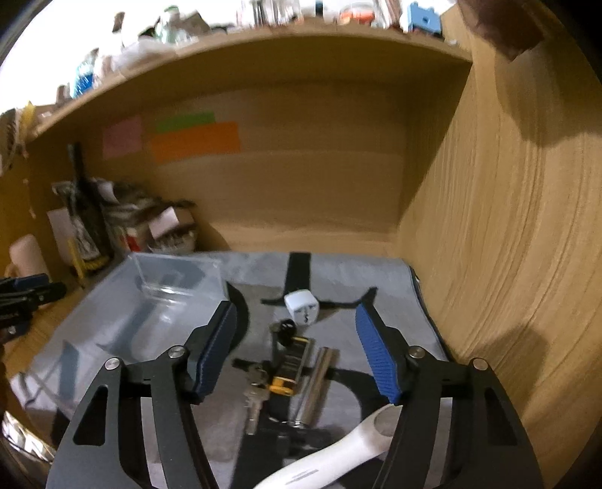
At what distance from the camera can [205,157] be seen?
41.7cm

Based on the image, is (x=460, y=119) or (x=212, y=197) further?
(x=212, y=197)

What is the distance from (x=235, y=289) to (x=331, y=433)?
0.257 m

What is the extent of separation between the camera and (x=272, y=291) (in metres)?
0.357

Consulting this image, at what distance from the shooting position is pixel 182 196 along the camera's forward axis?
0.455m

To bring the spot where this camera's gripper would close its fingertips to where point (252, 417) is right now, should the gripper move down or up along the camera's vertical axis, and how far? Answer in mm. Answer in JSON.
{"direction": "down", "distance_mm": 123}

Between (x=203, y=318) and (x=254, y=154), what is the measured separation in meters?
0.303

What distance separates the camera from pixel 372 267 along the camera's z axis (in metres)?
0.376

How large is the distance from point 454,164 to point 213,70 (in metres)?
0.333

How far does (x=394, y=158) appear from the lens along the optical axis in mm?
388

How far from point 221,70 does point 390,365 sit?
348 millimetres

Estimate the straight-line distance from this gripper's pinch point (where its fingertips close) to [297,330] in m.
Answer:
0.172

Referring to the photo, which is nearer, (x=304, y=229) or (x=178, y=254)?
(x=178, y=254)

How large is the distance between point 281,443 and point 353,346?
0.144 m

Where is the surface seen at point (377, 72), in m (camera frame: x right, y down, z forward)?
(0.121, -0.258, 0.249)

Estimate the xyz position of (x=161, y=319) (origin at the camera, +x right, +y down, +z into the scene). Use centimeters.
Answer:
(-19.3, 10.1, 28.8)

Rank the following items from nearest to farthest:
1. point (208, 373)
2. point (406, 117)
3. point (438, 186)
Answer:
point (208, 373), point (438, 186), point (406, 117)

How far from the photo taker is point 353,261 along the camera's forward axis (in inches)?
15.62

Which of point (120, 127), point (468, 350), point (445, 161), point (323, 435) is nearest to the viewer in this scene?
point (323, 435)

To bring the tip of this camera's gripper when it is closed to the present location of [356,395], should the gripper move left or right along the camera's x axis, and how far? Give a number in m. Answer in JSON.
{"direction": "right", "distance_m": 0.061}

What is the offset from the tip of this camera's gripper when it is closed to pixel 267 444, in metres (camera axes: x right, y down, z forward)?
(-0.025, 0.136, 0.022)

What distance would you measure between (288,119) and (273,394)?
0.421 meters

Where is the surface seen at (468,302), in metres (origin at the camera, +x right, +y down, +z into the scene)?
(0.192, 0.058, 0.198)

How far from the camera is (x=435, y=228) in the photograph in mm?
285

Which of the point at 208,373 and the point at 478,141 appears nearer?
the point at 208,373

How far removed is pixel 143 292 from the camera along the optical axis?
322 millimetres

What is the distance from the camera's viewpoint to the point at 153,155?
16.32 inches
